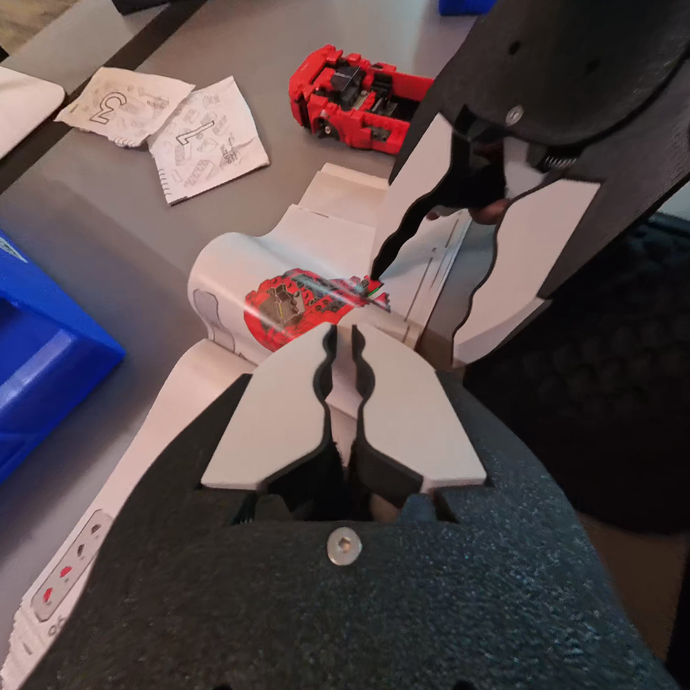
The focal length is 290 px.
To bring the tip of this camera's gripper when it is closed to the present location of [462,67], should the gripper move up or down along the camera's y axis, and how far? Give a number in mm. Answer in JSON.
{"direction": "up", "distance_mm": 110}

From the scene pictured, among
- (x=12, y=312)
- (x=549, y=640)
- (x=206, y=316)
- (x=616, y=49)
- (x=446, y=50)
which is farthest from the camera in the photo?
(x=446, y=50)

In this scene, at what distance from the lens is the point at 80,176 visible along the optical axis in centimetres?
27.2

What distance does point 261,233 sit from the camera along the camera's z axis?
0.228 m

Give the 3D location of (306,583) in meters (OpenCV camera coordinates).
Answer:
(-0.006, 0.037, 0.045)

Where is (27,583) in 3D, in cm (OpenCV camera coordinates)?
(-17.9, 13.4, 16.3)

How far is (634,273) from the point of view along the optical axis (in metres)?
0.164

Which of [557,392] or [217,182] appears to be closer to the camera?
[557,392]

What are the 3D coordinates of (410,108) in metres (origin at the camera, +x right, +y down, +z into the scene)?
(0.056, -0.199, 0.244)

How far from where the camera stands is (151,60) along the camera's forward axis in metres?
0.323

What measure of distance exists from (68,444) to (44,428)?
0.067 ft

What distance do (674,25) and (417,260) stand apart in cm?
13.4

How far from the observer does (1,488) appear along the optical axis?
183 millimetres

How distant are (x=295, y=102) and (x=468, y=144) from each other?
0.172m

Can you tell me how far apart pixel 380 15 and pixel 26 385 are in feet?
1.465

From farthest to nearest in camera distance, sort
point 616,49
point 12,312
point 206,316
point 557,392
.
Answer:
point 12,312, point 206,316, point 557,392, point 616,49

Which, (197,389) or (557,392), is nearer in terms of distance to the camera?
(557,392)

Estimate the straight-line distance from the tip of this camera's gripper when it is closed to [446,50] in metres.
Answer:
0.317

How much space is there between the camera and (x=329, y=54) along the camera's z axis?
0.241 meters

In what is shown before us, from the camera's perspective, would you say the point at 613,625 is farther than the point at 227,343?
No

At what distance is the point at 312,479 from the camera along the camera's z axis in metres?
0.072

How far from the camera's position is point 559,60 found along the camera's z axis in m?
0.098

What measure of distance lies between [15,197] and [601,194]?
17.38 inches

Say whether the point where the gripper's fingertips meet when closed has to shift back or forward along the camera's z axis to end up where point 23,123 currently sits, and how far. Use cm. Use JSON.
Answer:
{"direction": "forward", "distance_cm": 15.9}

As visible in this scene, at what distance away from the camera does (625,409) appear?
0.468 feet

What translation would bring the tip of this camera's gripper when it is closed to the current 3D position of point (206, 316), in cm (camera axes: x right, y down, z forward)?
(-8.6, -0.9, 3.4)

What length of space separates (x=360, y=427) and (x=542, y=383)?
12.4cm
